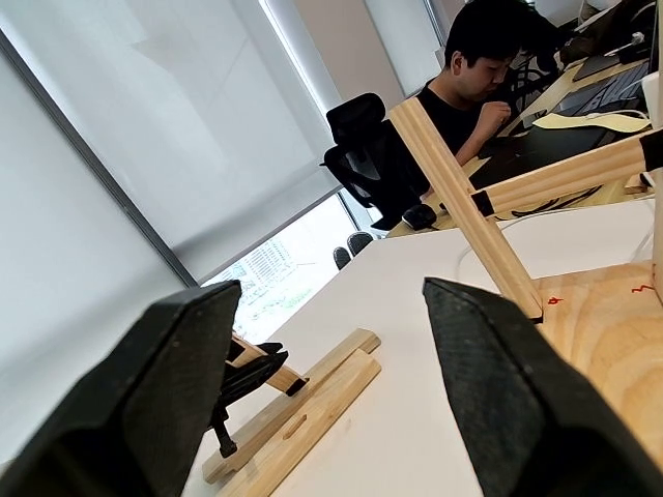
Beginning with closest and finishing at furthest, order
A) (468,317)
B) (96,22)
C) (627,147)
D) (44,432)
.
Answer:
(44,432), (468,317), (627,147), (96,22)

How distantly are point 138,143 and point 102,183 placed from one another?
0.21 metres

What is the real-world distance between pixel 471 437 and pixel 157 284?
139.4 centimetres

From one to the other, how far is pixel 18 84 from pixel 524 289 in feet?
5.18

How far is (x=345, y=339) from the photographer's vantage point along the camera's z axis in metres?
0.45

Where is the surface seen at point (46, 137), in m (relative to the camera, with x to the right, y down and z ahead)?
(-0.987, -0.451, 1.080)

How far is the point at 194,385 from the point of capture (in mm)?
72

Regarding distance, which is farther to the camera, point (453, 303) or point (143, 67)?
point (143, 67)

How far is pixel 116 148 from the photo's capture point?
120.3 centimetres

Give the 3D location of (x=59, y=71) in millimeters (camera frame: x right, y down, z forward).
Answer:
(-967, -696, 1104)

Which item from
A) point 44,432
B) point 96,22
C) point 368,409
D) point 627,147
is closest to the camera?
point 44,432

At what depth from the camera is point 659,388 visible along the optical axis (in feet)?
0.58

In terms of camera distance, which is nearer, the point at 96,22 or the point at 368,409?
the point at 368,409

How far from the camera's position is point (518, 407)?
5.7 centimetres

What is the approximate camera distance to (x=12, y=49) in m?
1.02

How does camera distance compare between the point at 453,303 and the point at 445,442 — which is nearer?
the point at 453,303

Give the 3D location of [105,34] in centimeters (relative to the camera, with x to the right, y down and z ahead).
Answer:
(-86.3, -88.9, 118.8)

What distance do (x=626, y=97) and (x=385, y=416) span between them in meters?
0.84

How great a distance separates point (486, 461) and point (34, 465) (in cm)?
8.1

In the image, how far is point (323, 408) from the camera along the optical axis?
1.070 feet

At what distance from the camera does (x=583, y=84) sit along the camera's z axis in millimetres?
963

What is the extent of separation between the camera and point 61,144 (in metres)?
1.10

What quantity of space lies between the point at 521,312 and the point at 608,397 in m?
0.19
